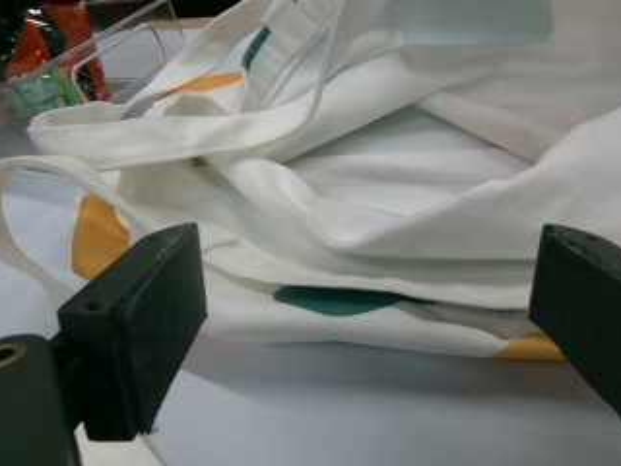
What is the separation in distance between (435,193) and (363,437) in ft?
0.415

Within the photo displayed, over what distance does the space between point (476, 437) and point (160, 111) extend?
20.5 cm

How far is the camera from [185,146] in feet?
0.692

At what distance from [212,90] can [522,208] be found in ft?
0.702

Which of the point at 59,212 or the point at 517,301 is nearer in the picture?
the point at 517,301

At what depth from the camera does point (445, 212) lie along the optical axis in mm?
140

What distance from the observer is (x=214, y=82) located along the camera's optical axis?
285 mm

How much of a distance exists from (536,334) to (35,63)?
39.9 centimetres

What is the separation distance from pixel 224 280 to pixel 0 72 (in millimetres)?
298

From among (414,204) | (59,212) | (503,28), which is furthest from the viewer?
(59,212)

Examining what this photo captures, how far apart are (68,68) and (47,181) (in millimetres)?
87

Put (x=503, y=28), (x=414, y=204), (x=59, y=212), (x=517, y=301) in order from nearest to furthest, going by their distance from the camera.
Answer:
(x=517, y=301), (x=414, y=204), (x=503, y=28), (x=59, y=212)

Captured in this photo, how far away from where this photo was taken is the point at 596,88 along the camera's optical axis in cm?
23.1

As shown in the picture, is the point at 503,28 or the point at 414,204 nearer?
the point at 414,204

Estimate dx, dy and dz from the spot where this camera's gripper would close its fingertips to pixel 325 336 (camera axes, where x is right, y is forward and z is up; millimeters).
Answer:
(-12, 40, -29)

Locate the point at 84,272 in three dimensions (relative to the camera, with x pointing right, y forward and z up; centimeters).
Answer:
(-10.7, 20.9, -1.9)

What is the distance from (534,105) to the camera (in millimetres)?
240

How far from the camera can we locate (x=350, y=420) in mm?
151

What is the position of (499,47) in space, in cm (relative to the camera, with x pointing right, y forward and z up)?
(12.0, 25.6, 11.7)

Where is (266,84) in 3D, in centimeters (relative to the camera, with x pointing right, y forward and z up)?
(-2.7, 27.4, 9.5)

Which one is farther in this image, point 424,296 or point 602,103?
point 602,103

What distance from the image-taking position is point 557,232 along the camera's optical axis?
9.0cm

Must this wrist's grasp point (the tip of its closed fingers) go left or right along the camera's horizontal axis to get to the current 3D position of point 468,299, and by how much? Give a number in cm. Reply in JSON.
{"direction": "right", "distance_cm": 3.6}

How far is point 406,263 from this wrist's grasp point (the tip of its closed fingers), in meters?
0.055

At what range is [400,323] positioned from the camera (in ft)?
0.466

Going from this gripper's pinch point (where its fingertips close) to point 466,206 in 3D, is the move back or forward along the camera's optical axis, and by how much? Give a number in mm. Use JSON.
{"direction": "forward", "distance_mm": 26}

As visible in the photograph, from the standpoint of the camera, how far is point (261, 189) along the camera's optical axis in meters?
0.206
